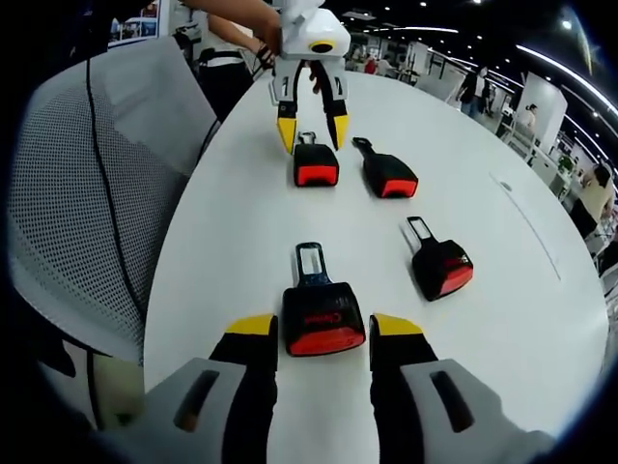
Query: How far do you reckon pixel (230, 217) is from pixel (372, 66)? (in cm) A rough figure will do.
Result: 501 centimeters
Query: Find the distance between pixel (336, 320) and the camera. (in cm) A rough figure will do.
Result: 11 centimeters
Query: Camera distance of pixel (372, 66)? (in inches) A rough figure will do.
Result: 130 inches
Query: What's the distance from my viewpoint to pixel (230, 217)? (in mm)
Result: 205 millimeters
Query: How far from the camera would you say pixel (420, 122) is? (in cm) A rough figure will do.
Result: 49 centimeters
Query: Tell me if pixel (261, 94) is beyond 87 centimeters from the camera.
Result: no
